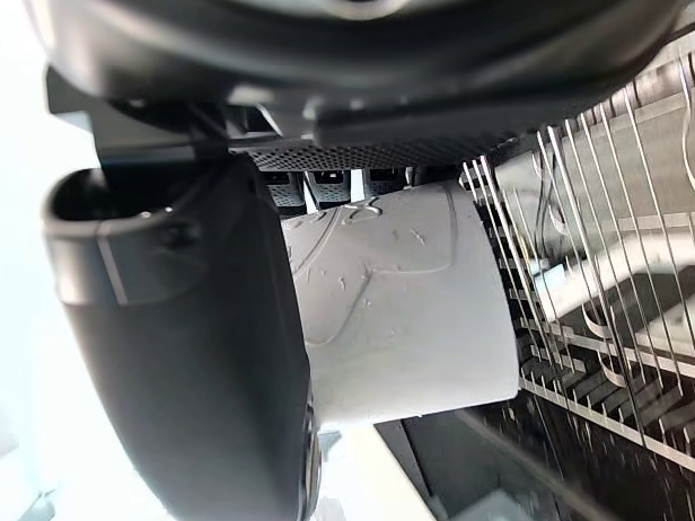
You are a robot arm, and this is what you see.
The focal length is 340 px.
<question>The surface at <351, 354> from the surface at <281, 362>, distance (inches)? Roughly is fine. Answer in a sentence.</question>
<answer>The distance separating the surface at <351, 354> and the surface at <281, 362> is roughly 1 inch.</answer>
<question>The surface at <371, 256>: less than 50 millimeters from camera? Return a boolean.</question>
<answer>False</answer>
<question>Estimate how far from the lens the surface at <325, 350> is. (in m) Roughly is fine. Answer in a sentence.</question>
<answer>In camera coordinates, the surface at <325, 350> has a depth of 0.08 meters.</answer>
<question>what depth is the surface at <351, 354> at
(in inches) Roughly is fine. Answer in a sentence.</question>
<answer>The distance between the lens and the surface at <351, 354> is 3 inches.</answer>
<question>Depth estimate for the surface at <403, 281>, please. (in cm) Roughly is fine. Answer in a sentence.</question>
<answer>Relative to the camera, the surface at <403, 281> sits at a depth of 8 centimeters.</answer>
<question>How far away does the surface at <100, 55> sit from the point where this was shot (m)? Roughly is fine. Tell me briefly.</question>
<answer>The depth of the surface at <100, 55> is 0.04 meters.</answer>
